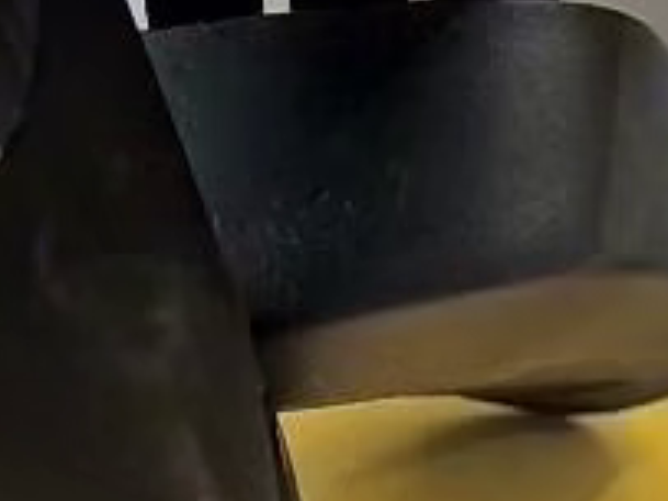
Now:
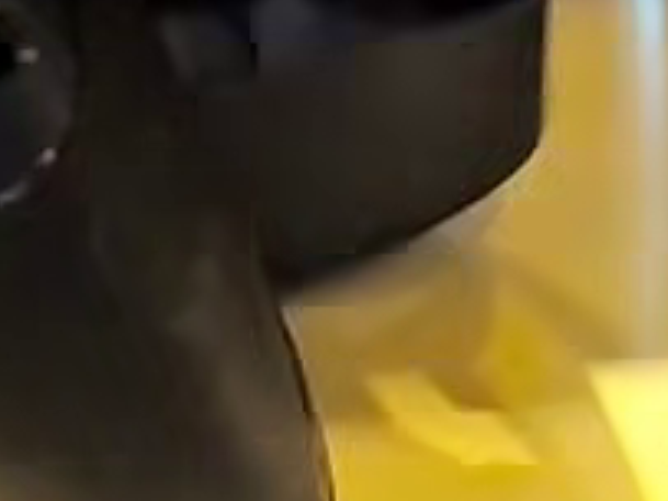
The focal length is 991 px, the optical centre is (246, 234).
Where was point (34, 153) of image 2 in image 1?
on the gripper
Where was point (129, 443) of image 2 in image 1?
on the gripper
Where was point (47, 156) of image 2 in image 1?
on the gripper
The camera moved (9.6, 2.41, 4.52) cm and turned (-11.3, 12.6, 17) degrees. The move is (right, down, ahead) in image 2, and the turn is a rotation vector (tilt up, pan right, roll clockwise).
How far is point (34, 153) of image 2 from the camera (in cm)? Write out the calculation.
Match in image 1: it moves with the camera, so can't triangulate
Depth ≈ 5.8 cm
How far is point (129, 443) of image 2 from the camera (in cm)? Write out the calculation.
Match in image 1: it moves with the camera, so can't triangulate
Depth ≈ 7.2 cm
